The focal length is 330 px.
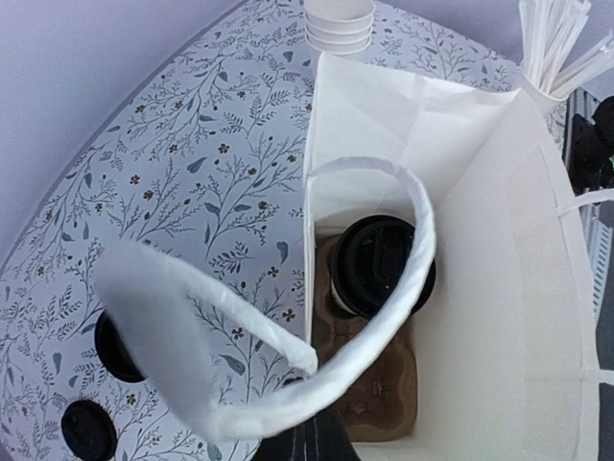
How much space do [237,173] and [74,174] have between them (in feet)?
0.962

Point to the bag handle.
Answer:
(423, 242)

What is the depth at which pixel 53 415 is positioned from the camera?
0.311 m

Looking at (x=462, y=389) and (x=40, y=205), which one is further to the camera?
(x=40, y=205)

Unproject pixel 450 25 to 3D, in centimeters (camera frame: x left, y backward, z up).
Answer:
(-32.0, -57.5, 43.8)

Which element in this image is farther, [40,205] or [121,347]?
[40,205]

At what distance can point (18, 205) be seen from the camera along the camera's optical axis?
1.315ft

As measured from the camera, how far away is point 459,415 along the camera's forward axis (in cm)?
19.8

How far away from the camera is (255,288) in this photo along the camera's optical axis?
376 millimetres

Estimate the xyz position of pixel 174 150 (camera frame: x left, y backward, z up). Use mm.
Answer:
(194, -453, 112)

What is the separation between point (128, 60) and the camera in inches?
18.49

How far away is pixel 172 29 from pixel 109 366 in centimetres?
57.3

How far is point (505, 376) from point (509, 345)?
21 mm

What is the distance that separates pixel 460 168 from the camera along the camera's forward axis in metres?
0.220

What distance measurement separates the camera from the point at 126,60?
46.7 cm

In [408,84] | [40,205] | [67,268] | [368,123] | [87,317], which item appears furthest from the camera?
[40,205]

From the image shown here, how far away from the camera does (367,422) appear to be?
0.281 metres

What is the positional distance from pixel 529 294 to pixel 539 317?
0.015 m
